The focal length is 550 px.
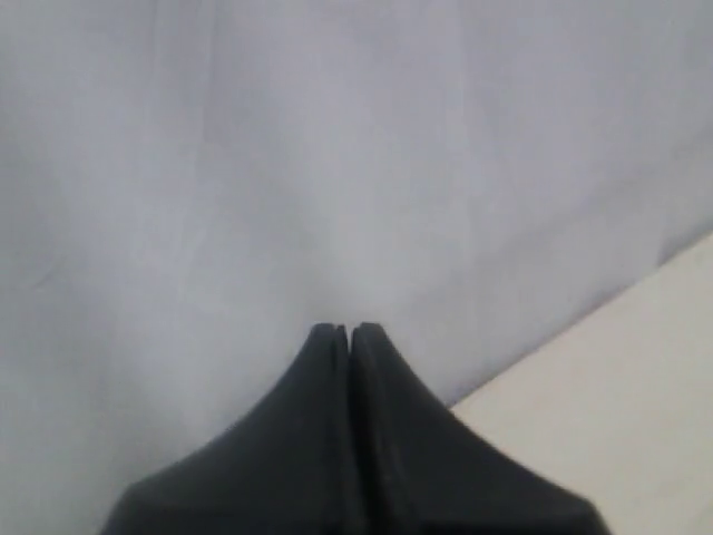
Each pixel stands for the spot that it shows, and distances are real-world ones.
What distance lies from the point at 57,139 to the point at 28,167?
0.02m

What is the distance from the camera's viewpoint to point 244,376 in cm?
41.9

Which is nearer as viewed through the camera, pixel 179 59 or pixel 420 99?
pixel 179 59

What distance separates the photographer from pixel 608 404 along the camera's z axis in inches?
18.29

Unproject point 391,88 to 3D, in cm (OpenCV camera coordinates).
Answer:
(2.8, -11.6, 41.3)

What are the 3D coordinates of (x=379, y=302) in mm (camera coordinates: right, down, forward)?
(21, 51, 463)

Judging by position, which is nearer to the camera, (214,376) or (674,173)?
(214,376)

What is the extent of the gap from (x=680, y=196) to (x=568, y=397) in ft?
0.94

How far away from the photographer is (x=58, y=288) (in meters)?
0.34

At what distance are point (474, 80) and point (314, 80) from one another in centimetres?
14.0

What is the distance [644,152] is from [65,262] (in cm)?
53.2

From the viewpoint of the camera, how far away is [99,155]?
33.2 cm

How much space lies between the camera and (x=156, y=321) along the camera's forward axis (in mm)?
373

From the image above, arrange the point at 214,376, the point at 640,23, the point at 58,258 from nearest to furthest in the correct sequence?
the point at 58,258
the point at 214,376
the point at 640,23

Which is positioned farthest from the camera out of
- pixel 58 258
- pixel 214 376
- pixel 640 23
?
pixel 640 23

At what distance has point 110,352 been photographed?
0.36 meters

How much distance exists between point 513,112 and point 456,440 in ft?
1.44

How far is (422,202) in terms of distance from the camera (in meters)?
0.46

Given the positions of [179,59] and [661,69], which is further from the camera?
[661,69]

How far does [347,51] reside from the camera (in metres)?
0.39

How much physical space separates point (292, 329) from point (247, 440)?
1.184 ft

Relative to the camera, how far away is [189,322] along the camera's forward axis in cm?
38.6

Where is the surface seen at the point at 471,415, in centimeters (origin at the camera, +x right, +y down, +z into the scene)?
(10.5, 15.4, 49.2)
